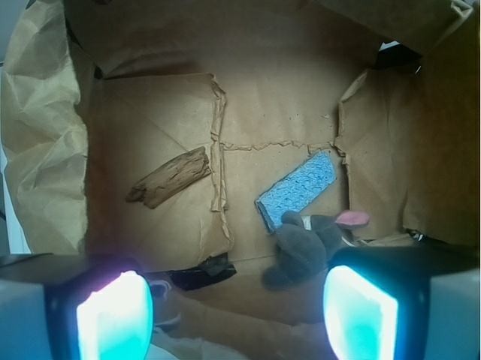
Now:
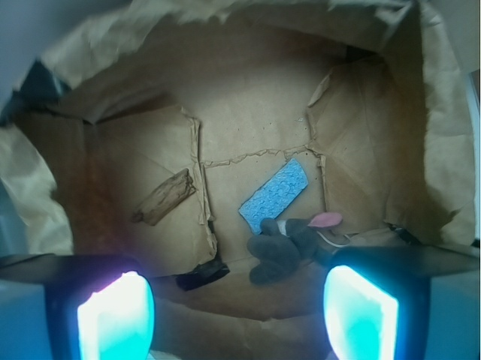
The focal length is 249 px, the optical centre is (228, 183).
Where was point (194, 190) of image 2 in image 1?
[209, 171]
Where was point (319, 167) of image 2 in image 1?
[344, 166]
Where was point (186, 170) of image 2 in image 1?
[202, 148]
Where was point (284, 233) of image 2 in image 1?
[309, 229]
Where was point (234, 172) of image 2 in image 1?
[254, 159]
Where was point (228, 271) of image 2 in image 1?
[234, 271]
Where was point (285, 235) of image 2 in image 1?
[311, 231]
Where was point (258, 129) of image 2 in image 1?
[285, 118]
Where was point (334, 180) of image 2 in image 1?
[355, 182]
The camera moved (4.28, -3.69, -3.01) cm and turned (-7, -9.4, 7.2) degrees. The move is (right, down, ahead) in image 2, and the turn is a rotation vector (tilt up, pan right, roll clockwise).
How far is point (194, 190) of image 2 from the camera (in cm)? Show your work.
In image 1: (209, 171)
Lens distortion: small
With the camera's turn undone = (209, 171) rotated by (7, 9.4, -7.2) degrees = (247, 140)
Parallax in x = 247 - 194 = 53 px
Pixels from centre = 247 - 228 = 19 px
Depth = (focal length * move right - pixels from centre * move ahead) / parallax = (249 * 4.28 - 19 * (-3.01)) / 53 = (1065.72 - (-57.19)) / 53 = 1122.91 / 53 = 21.2 cm
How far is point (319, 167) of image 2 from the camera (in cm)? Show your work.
In image 1: (344, 166)
Lens distortion: small
With the camera's turn undone = (344, 166) rotated by (7, 9.4, -7.2) degrees = (396, 113)
Parallax in x = 396 - 319 = 77 px
Pixels from centre = 396 - 228 = 168 px
Depth = (focal length * move right - pixels from centre * move ahead) / parallax = (249 * 4.28 - 168 * (-3.01)) / 77 = (1065.72 - (-505.68)) / 77 = 1571.4 / 77 = 20.4 cm
